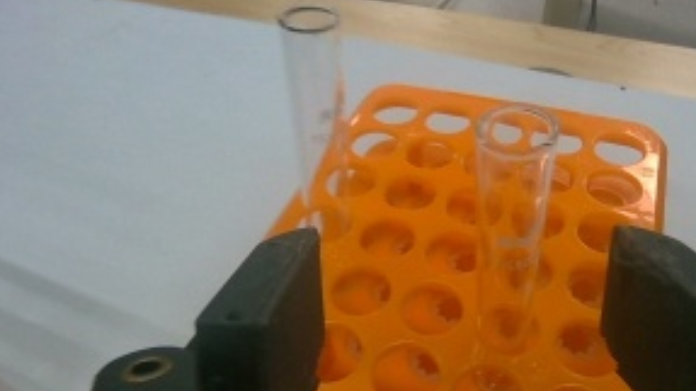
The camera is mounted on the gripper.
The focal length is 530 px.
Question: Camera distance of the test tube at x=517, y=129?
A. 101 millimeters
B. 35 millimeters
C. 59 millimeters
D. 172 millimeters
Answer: A.

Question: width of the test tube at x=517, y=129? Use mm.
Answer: 13 millimeters

